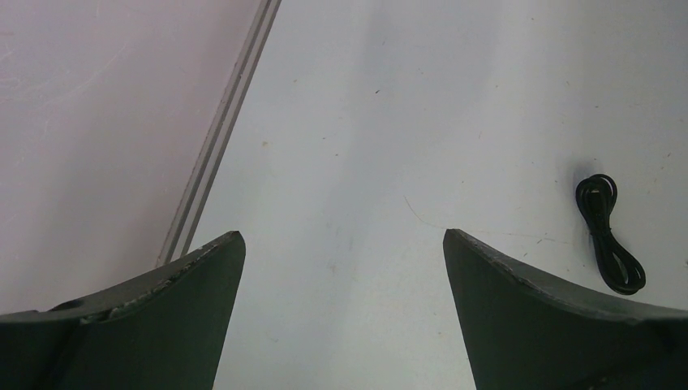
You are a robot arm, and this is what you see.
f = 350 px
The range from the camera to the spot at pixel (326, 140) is 0.413 m.
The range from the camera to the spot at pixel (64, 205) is 0.328 m.
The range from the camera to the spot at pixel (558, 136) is 0.368 m.
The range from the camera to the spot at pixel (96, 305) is 0.074 m.
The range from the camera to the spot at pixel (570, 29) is 0.408 m.
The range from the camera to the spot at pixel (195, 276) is 0.103 m.
